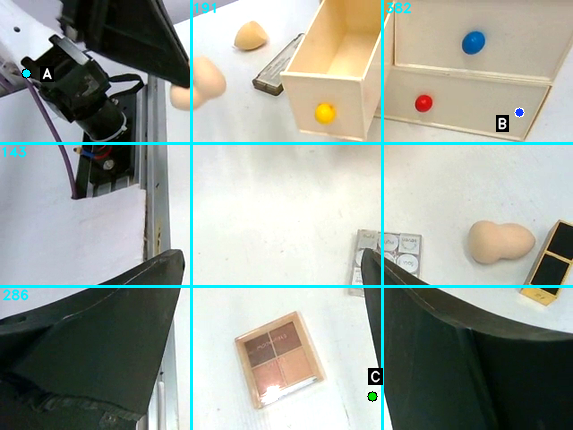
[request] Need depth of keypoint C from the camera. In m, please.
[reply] 0.302 metres.
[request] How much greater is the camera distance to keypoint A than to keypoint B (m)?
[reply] 0.073 metres.
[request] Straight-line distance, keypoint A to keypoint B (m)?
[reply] 0.580 metres.
